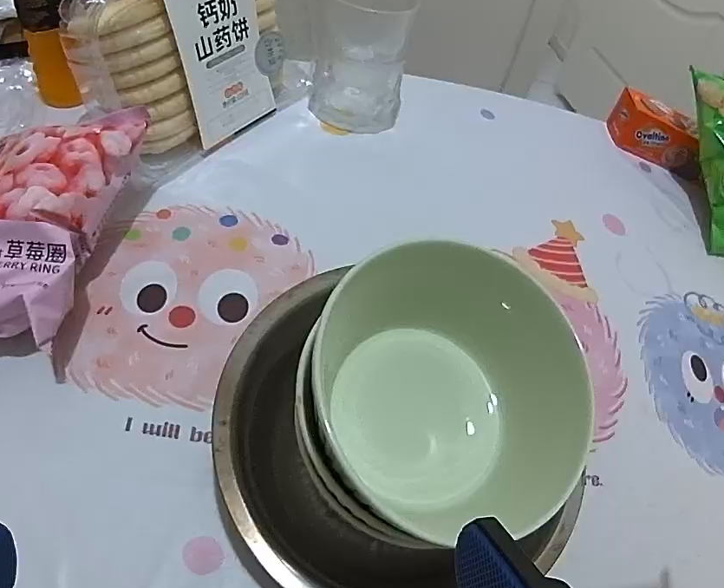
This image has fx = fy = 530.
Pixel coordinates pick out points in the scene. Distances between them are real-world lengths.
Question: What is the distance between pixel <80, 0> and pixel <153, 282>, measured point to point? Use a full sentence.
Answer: Measured point to point, pixel <80, 0> and pixel <153, 282> are 19.7 cm apart.

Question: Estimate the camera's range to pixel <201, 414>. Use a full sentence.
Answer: In camera coordinates, pixel <201, 414> has a depth of 27.3 cm.

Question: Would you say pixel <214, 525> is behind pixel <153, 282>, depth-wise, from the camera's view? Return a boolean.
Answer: false

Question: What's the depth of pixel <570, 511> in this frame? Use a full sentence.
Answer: The range from the camera to pixel <570, 511> is 22.7 cm.

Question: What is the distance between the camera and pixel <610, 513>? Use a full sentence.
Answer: The estimated depth of pixel <610, 513> from the camera is 28.8 cm.

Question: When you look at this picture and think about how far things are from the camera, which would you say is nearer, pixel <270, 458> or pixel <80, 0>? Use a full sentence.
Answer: In the depth comparison of pixel <270, 458> and pixel <80, 0>, the closer one is pixel <270, 458>.

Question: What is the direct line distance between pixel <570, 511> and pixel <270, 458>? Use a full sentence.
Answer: The vector from pixel <570, 511> to pixel <270, 458> has a length of 14.6 cm.

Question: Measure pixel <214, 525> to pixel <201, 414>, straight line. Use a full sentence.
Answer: The vector from pixel <214, 525> to pixel <201, 414> has a length of 6.1 cm.

